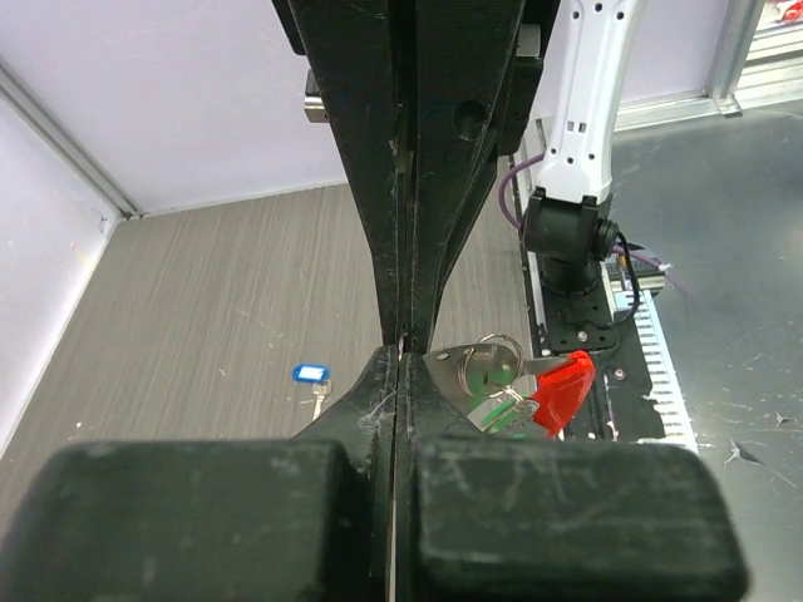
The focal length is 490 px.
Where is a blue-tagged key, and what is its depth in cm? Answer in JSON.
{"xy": [305, 373], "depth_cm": 59.9}
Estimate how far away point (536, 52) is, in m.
0.13
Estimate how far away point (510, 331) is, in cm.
56.7
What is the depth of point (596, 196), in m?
0.44
